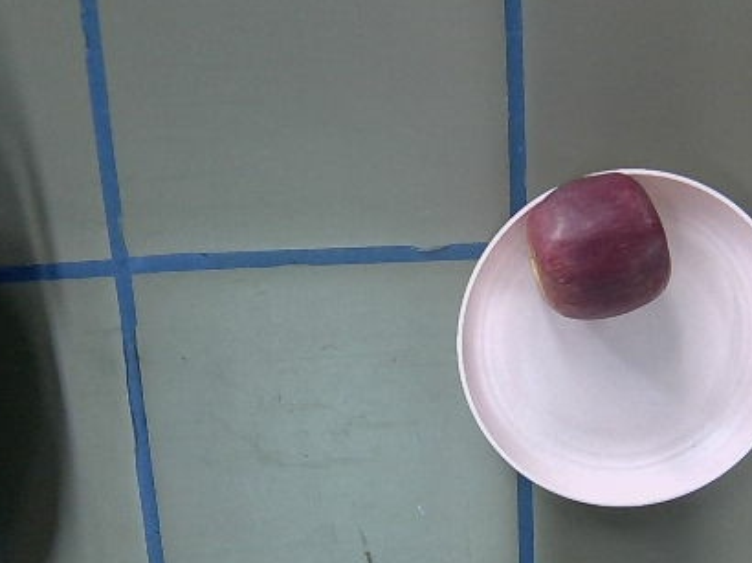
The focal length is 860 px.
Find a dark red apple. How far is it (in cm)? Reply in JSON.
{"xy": [598, 242], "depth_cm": 43.4}
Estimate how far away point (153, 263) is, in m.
0.516
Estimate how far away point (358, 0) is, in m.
0.485
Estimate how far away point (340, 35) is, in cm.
48.9
